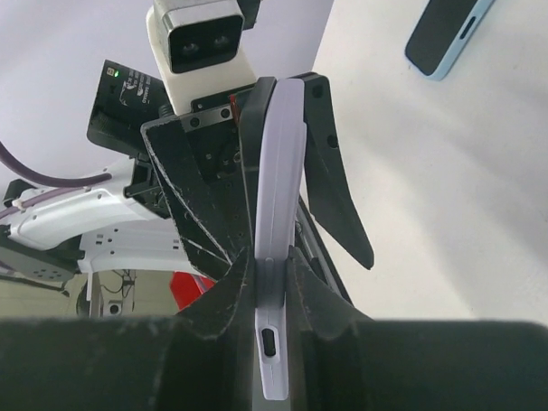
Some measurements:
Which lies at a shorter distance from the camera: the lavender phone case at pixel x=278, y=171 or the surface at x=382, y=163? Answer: The lavender phone case at pixel x=278, y=171
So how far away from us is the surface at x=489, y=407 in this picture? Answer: About 29 mm
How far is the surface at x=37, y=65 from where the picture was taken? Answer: About 641 mm
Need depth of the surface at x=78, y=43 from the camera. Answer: About 634 mm
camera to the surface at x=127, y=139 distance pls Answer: About 273 mm
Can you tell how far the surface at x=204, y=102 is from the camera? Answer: About 207 mm
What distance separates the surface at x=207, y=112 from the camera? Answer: About 203 mm
